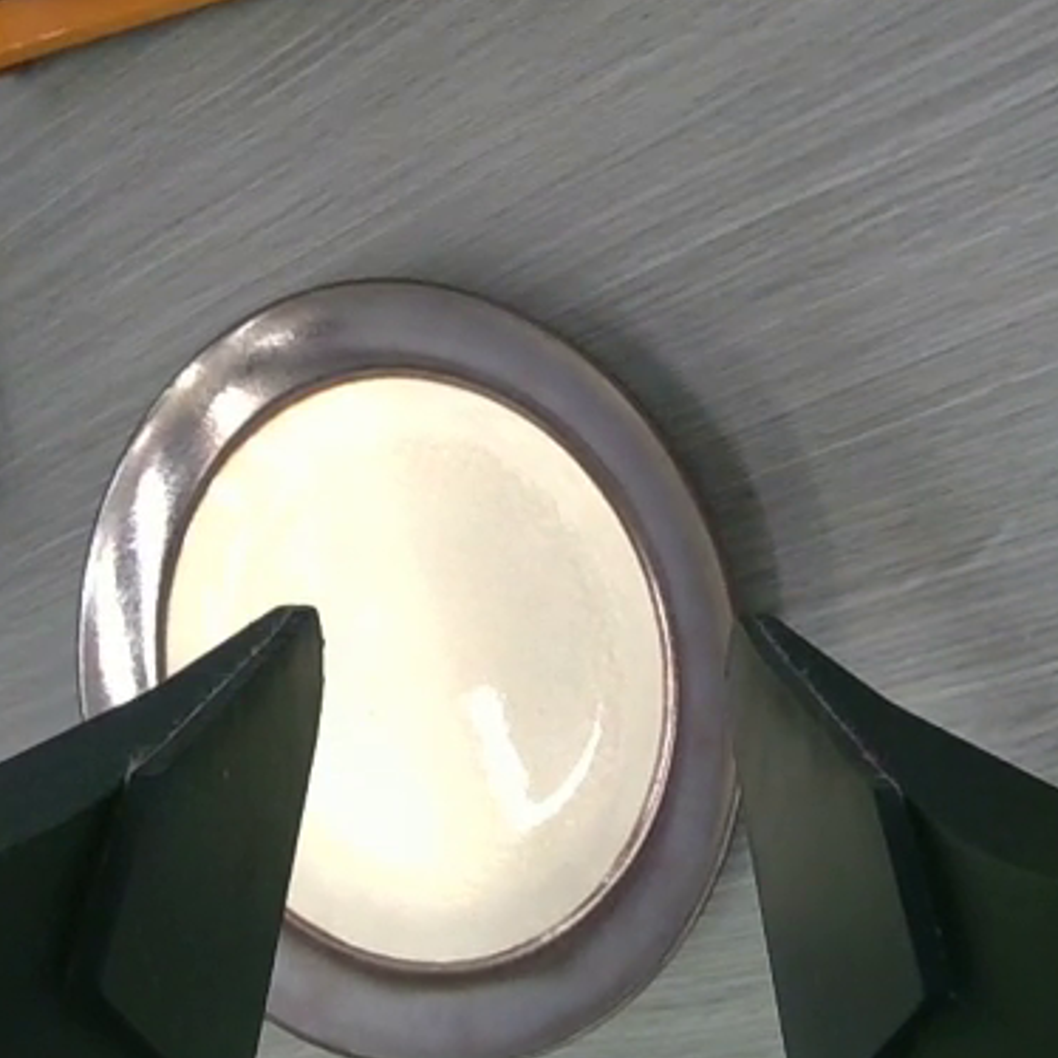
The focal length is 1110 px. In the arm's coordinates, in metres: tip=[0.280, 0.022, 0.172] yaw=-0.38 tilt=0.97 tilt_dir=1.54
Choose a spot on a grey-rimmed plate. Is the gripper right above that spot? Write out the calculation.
Grey-rimmed plate: pixel (394, 1011)
Where the gripper would land: (799, 578)
Offset right in the image ≈ -0.105 m
Offset up in the image ≈ -0.122 m
Image right, in the arm's axes = (cos(yaw), sin(yaw)) = (cos(-0.38), sin(-0.38)) = (0.929, -0.371)
Image up, in the arm's axes = (-sin(yaw), cos(yaw)) = (0.371, 0.929)
Move = offset right × image right + offset up × image up = -0.105 × (0.929, -0.371) + (-0.122) × (0.371, 0.929) = (-0.143, -0.074) m
Target = tip + move = (0.280, 0.022) + (-0.143, -0.074) = (0.137, -0.052) m
Distance to move = √((-0.143)² + (-0.074)²) = 0.161 m
Lined up (within 0.02 m)? 0.161 ≥ 0.02, so no
